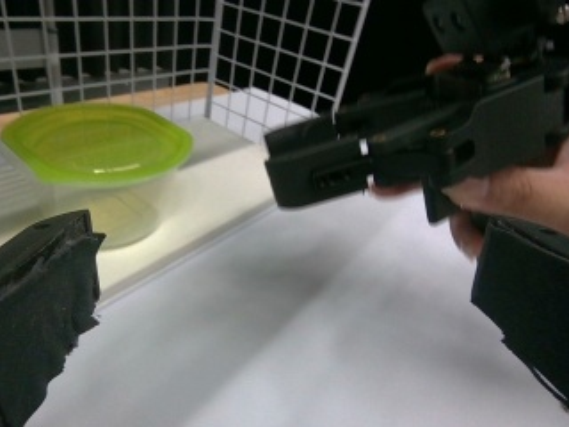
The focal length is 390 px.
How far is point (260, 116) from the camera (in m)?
0.519
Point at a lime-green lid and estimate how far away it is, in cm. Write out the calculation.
Position in the image: (84, 145)
Endpoints: (6, 145), (191, 145)
Apparent size = 191 - 6 = 185 px
Actual size: about 10.3 cm
Distance = focal length * actual size / apparent size = 390 * 10.3 / 185 = 21.7 cm
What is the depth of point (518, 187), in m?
0.161
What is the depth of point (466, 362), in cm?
24.2
